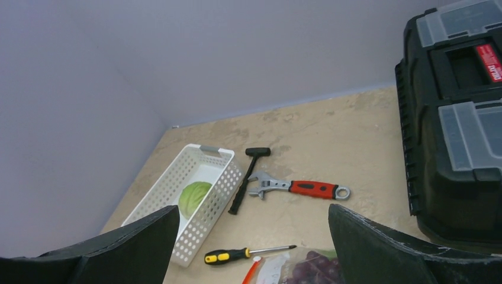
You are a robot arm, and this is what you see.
Input: To get my fingers lined up with the toolbox located at column 449, row 69, which way and how far do I move sideways?
Output: right: 0.284 m
Input: For the next grasp on the wrench, shift left or shift right?
Output: right
Input: If the gripper moves 0.1 m in the direction it points, is it still short of the toolbox located at column 449, row 69, or not? Reply YES or NO.
Output: YES
Input: Looking down the gripper's axis, how far ahead of the tips is the wrench?
Output: 0.259 m
